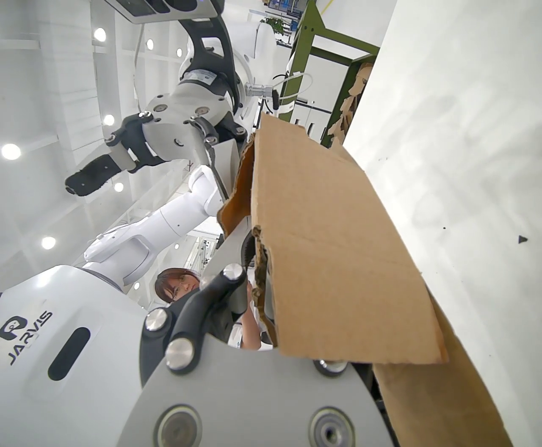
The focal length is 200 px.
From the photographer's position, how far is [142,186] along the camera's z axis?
5.525 metres

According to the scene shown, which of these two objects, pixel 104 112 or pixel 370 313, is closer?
pixel 370 313

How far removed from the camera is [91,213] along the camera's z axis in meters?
4.263

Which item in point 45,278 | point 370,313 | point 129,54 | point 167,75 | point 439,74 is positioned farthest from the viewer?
point 167,75

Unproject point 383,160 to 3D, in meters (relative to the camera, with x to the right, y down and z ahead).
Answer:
(0.233, -0.109, 0.372)

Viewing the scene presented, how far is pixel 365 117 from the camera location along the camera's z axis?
0.454m

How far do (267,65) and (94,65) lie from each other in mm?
5681

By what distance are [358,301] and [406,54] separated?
19.33 inches

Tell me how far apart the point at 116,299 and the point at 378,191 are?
51.3cm

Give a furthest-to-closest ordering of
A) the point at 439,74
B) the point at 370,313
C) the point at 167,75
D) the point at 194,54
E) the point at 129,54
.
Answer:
the point at 167,75, the point at 129,54, the point at 439,74, the point at 194,54, the point at 370,313

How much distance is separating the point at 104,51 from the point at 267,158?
589.1cm

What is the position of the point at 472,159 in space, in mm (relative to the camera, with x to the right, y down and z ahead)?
(243, -67, 209)

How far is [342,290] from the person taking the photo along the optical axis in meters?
0.063

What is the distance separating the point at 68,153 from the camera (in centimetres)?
371.0

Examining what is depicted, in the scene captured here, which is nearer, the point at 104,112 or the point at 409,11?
the point at 409,11

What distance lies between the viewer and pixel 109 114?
4.266 meters

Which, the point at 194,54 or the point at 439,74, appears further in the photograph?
the point at 439,74

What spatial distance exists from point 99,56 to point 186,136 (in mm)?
5841

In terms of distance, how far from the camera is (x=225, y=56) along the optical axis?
17.3 centimetres

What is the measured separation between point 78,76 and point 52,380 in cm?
542.3

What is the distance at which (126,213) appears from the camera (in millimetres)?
5112

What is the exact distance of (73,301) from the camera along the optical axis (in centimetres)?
28.7

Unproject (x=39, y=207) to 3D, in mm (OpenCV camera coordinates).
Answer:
(-4030, -174, 3387)
